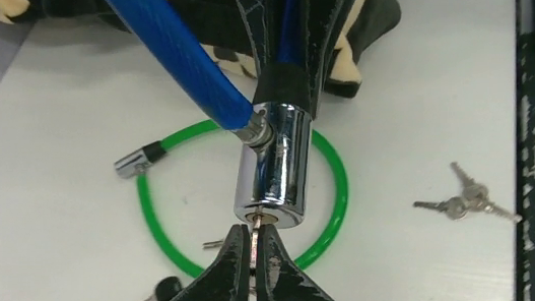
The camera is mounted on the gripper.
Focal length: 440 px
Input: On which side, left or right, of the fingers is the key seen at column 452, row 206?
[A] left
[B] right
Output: [B] right
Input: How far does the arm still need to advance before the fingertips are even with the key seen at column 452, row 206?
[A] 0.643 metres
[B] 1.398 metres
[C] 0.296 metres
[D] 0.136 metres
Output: [D] 0.136 metres
